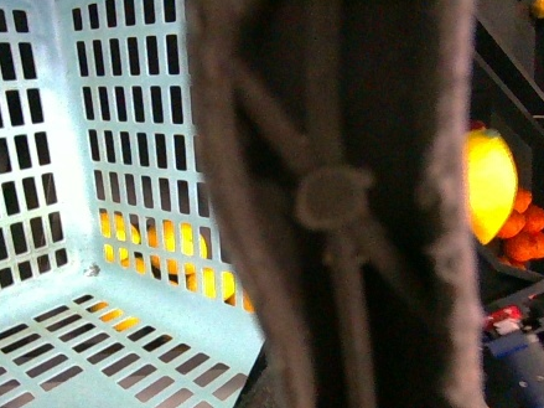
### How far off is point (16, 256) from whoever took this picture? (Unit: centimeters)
32.3

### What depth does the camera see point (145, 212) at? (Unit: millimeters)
327

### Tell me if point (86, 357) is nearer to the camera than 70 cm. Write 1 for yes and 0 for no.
1

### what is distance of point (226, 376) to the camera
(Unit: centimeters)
27.6

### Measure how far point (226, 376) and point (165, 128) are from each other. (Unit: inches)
5.9

